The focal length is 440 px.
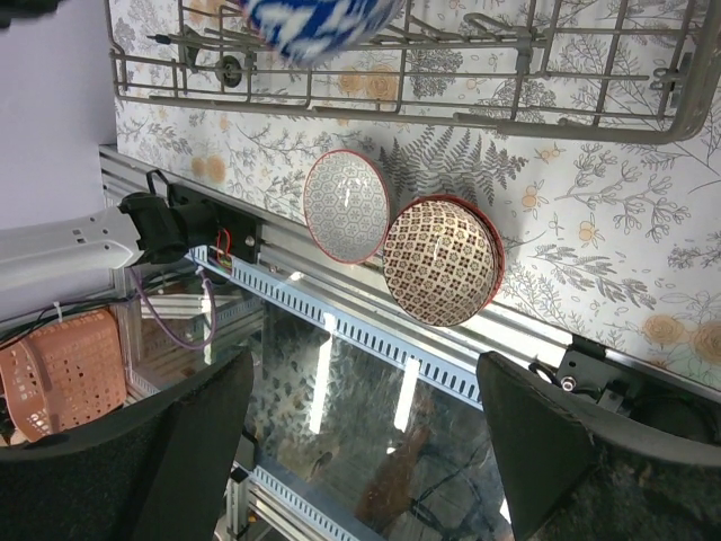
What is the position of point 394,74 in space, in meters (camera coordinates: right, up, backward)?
(0.031, 0.207, -0.452)

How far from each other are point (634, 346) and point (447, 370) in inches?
7.67

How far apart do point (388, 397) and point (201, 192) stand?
1.343 ft

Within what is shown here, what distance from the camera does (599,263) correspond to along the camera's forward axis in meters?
0.397

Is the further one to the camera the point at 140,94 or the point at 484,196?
the point at 140,94

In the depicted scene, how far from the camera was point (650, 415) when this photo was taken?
2.83 inches

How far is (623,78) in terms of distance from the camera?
347 millimetres

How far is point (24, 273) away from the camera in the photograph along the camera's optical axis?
0.434 m

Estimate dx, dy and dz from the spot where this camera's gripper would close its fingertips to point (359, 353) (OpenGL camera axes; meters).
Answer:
(-0.005, -0.084, -0.433)

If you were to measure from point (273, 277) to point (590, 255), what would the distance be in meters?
0.411

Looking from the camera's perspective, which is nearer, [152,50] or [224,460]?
[224,460]

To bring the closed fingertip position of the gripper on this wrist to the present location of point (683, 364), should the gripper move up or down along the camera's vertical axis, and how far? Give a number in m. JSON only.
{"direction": "down", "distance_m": 0.059}

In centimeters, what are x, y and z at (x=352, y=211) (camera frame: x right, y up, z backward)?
(-1.4, 7.0, -48.2)

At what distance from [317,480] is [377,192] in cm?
50.1

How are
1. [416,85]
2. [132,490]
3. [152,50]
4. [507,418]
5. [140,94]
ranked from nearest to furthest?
[132,490], [507,418], [416,85], [152,50], [140,94]

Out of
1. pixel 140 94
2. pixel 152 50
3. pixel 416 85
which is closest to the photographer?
pixel 416 85

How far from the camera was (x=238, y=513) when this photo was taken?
851 mm

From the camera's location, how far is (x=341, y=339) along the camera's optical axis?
594mm

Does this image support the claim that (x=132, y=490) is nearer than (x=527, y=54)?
Yes

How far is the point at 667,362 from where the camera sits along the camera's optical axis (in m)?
0.390

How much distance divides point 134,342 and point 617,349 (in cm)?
88.9

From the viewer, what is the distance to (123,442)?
70 millimetres

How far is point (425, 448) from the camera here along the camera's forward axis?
0.566m

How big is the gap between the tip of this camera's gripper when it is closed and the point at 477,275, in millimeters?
252

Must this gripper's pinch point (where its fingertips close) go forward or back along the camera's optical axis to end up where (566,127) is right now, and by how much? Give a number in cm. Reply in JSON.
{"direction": "forward", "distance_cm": 2.2}

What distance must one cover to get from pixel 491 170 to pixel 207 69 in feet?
1.257

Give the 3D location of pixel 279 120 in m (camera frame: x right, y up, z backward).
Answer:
(-0.106, 0.195, -0.550)
